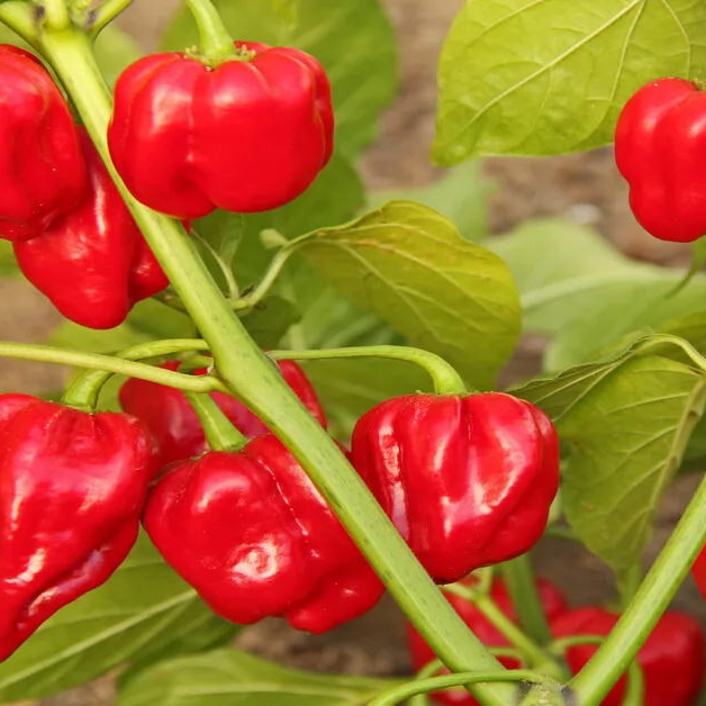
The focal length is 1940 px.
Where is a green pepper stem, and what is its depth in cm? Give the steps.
Position in the image: (390, 353)
Edges: (269, 353), (463, 380)
Span in the image = sqrt((463 - 269)^2 + (380 - 353)^2) = 196 px
Actual span ≈ 4.0 cm
Distance from the camera = focal length * actual span / span in the image = 1940 * 4.0 / 196 = 39.6 cm
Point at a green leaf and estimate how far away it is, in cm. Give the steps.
Position in the image: (425, 284)
Edges: (328, 228), (514, 342)
Span in the image = sqrt((514 - 328)^2 + (342 - 228)^2) = 218 px
Actual span ≈ 4.8 cm
Distance from the camera = focal length * actual span / span in the image = 1940 * 4.8 / 218 = 42.7 cm
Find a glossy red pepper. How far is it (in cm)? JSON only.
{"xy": [35, 513], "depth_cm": 37.7}
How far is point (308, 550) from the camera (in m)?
0.396
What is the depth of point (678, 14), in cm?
41.5
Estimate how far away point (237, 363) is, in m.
0.366
